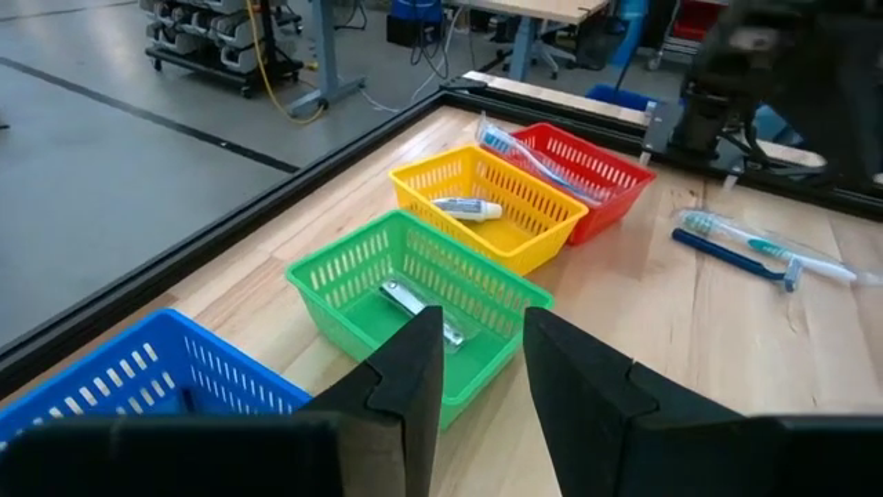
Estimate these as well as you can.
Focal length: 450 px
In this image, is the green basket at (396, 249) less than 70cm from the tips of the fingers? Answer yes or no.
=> yes
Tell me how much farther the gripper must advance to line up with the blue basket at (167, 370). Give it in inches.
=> 5.2in
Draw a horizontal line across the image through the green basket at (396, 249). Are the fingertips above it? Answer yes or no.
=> no
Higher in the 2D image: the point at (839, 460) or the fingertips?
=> the fingertips
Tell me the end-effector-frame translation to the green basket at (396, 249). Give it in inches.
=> left by 2.0in, down by 2.7in and forward by 10.1in
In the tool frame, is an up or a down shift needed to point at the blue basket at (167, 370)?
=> down
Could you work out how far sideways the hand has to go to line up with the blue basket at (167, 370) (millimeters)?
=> left by 180mm
